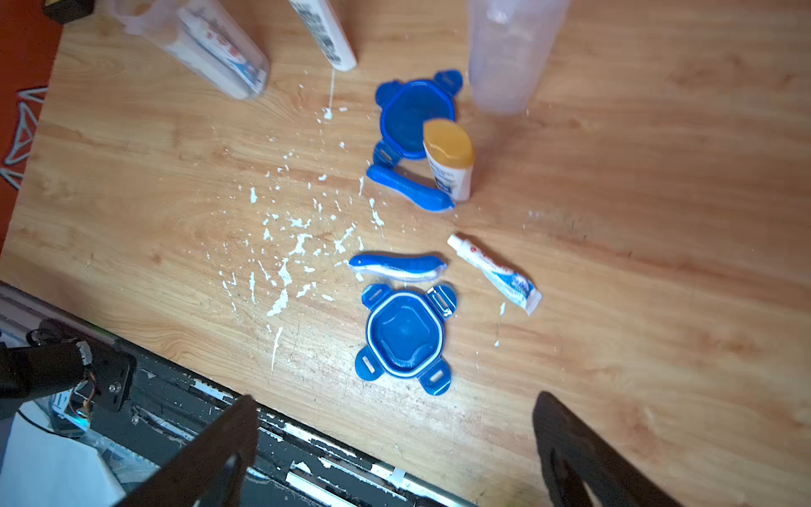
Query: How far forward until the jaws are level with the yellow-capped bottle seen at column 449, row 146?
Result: 6 inches.
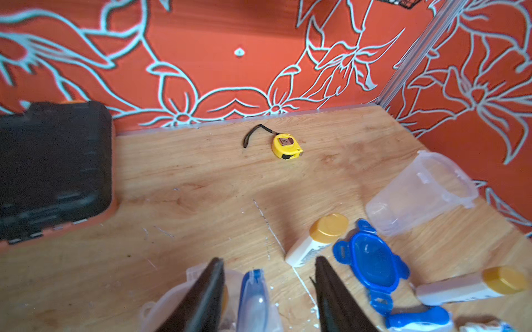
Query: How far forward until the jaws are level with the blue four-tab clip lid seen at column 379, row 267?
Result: 5 inches.
